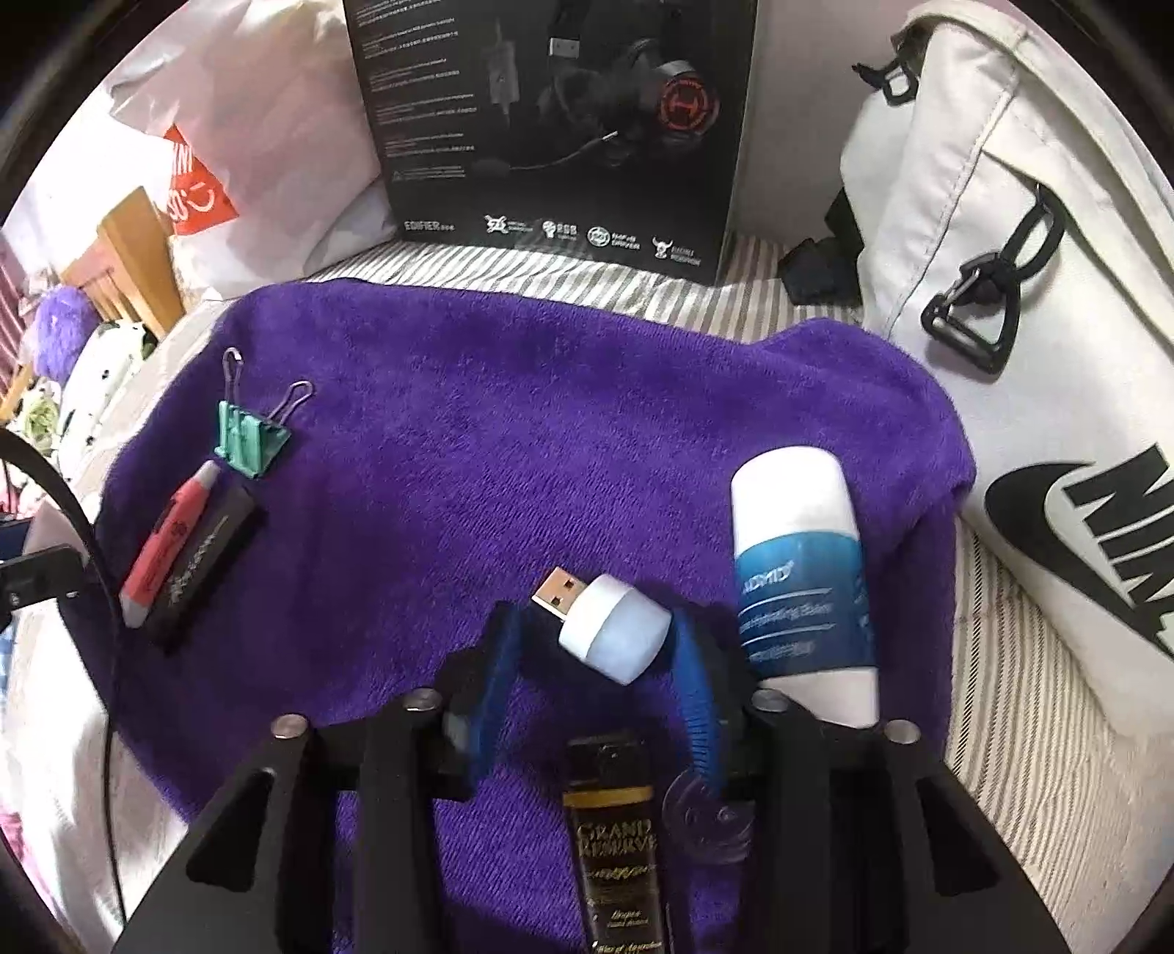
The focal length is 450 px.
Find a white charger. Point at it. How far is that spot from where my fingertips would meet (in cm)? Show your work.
Where the fingertips would meet: pixel (600, 624), depth ≈ 12.9 cm
White charger: pixel (613, 627), depth ≈ 10.5 cm
Ahead = object depth − fingertip depth = 10.5 − 12.9 = -2.4 cm
Right of the fingertips ≈ 0.3 cm
Down from the fingertips ≈ -0.6 cm
Distance = √(ahead² + right² + down²) = √((-2.4)² + 0.3² + (-0.6)²) = 2.5 cm
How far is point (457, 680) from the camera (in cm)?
8.2
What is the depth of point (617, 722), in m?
0.112
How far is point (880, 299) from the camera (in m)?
0.132
